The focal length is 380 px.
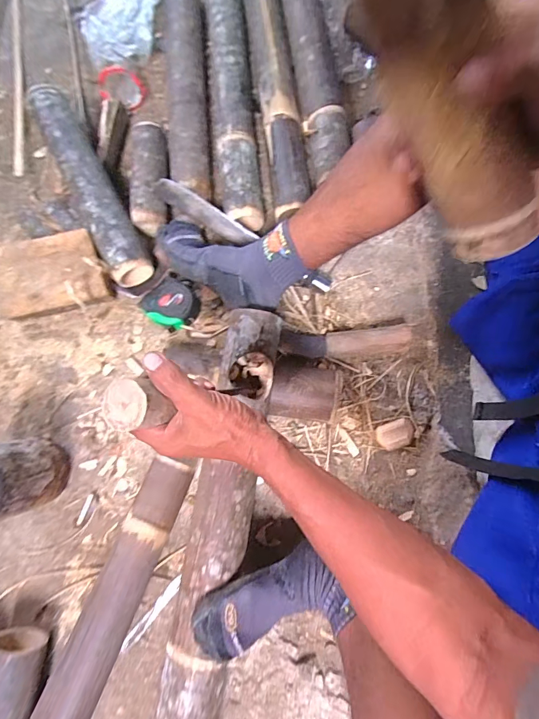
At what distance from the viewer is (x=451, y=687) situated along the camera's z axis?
0.801 ft

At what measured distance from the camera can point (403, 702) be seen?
1.022 ft

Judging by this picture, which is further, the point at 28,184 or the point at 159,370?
the point at 28,184

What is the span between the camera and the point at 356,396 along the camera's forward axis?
610mm

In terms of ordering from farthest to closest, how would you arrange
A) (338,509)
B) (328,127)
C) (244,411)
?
(328,127) → (244,411) → (338,509)

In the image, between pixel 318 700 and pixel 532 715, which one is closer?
pixel 532 715

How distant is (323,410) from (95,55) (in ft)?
2.46

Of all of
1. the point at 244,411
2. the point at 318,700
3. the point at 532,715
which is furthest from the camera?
the point at 318,700

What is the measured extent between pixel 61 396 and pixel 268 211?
467mm

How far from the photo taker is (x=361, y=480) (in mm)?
599

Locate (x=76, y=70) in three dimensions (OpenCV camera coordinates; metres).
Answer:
(-0.369, -0.554, 0.734)

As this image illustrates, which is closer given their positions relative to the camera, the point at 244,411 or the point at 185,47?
the point at 244,411

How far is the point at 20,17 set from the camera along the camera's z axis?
29.85 inches

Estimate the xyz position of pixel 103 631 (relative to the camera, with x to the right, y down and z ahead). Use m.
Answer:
(-0.206, 0.338, 0.476)

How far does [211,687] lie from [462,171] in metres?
0.58

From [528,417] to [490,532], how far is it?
126 mm

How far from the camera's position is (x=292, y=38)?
2.292 ft

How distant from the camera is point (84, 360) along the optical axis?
630 millimetres

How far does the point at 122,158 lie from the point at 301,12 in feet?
1.36

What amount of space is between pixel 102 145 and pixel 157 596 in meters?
0.75

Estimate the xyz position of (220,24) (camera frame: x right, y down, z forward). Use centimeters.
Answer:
(-8.8, -60.2, 68.9)

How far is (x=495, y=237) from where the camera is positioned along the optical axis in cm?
29.8

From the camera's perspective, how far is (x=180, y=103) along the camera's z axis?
65.5 cm
